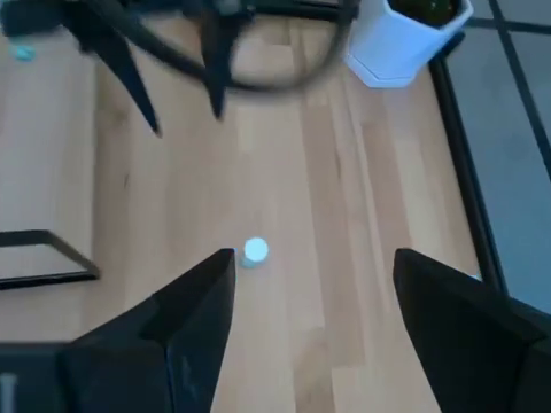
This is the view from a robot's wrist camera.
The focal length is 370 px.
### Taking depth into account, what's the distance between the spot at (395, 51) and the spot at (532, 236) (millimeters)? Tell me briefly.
Straight-line distance, the spot at (395, 51) to the spot at (532, 236): 1561 millimeters.

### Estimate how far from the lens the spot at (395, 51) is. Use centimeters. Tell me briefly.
Measured from the camera, the spot at (395, 51) is 52.2 centimeters away.

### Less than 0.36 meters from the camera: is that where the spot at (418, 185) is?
nope

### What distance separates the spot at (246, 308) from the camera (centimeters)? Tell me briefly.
Looking through the camera, the spot at (246, 308) is about 44.8 centimeters away.

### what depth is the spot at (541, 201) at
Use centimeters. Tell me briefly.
The camera sees the spot at (541, 201) at a depth of 174.8 centimeters.

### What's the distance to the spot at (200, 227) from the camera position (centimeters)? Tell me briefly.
The depth of the spot at (200, 227) is 46.7 centimeters.

